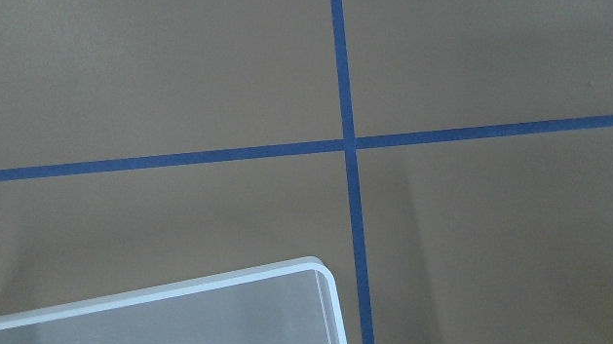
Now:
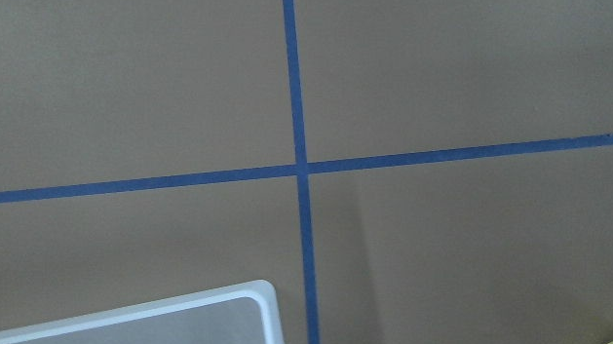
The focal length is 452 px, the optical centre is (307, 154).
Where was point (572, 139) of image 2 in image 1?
out of view
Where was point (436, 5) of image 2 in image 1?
out of view
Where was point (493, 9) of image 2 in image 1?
out of view
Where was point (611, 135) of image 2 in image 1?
out of view
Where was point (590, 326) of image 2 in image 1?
out of view
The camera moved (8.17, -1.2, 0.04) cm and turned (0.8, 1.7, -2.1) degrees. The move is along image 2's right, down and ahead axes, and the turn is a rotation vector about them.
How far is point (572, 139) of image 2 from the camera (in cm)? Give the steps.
Match in image 1: out of view, so can't triangulate
Depth: about 38.1 cm
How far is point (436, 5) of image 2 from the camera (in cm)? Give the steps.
Match in image 1: out of view, so can't triangulate
Depth: about 39.4 cm
